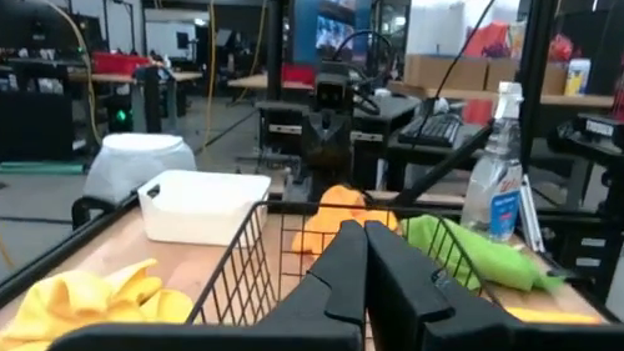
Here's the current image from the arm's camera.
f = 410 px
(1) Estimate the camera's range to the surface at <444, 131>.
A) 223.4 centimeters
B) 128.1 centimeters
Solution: B
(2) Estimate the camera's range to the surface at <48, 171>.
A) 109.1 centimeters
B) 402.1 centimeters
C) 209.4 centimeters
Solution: B
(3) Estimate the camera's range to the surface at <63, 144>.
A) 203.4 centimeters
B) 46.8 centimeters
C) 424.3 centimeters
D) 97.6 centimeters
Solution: C
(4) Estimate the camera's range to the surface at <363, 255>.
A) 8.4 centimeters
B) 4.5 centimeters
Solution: A
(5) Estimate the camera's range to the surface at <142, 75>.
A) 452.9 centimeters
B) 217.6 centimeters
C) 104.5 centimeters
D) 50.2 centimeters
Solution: A
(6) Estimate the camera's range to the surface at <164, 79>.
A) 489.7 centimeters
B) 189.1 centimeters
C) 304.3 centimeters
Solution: A
